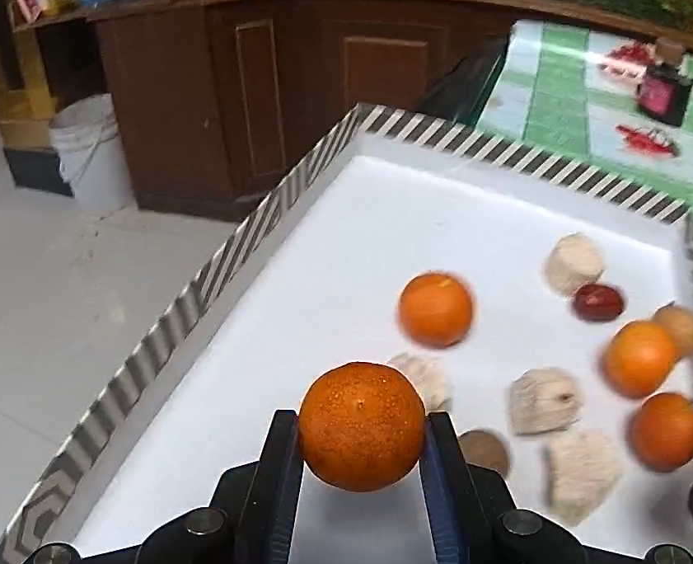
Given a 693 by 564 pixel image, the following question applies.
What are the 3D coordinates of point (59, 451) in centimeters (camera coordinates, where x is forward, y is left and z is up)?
(12.4, 8.4, -4.8)

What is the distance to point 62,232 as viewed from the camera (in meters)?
1.615

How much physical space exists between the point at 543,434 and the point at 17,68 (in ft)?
6.874

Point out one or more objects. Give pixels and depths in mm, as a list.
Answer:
- orange mandarin [362, 425]: 106 mm
- white tray [356, 229]: 270 mm
- small dark bottle [662, 86]: 428 mm

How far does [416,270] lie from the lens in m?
0.249

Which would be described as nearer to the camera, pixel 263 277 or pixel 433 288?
pixel 433 288

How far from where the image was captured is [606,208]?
0.915 ft

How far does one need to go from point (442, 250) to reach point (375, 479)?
173 millimetres

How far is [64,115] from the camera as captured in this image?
1.593 m

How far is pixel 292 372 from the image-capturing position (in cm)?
19.9

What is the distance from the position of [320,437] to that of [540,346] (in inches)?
5.67

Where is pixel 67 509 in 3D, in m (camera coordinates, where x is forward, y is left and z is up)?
(0.130, 0.088, -0.070)

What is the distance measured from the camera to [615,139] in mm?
408

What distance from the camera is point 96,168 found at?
1584 mm

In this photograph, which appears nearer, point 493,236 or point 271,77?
point 493,236

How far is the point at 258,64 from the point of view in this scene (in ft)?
4.326

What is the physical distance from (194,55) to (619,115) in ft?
3.746
